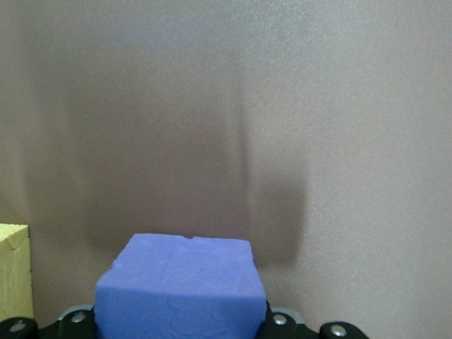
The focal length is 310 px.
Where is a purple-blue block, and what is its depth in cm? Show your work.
Position in the image: (180, 307)
Edge pixels: (95, 302), (265, 302)
Apparent span = 265 - 95 = 170 px
True span: about 6.0 cm
Distance from the camera = focal length * true span / apparent span = 310 * 6.0 / 170 = 10.9 cm
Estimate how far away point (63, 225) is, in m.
0.170
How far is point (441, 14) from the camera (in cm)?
13.5
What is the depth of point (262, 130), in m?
0.151
